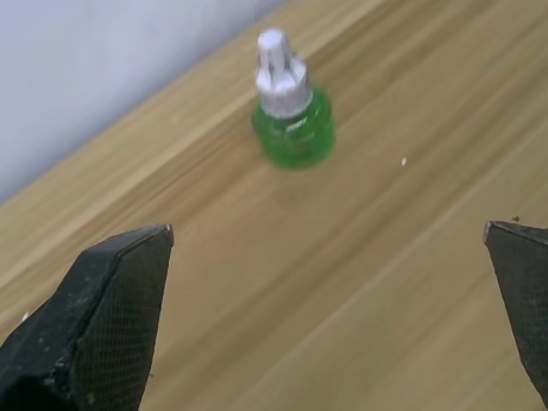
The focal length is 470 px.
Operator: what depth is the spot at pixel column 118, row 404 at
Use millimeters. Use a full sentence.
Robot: The distance from the camera to the spot at pixel column 118, row 404 is 72 mm.
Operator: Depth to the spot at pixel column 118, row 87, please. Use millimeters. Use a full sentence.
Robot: From where the picture was taken, the spot at pixel column 118, row 87 is about 339 mm away.
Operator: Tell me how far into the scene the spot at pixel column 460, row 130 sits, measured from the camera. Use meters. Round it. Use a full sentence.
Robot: The depth of the spot at pixel column 460, row 130 is 0.27 m.
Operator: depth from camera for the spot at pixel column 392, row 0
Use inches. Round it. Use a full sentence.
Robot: The estimated depth of the spot at pixel column 392, row 0 from the camera is 13 in.
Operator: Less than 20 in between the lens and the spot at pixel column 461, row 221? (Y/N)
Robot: Y
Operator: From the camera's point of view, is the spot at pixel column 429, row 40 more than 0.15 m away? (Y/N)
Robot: Y
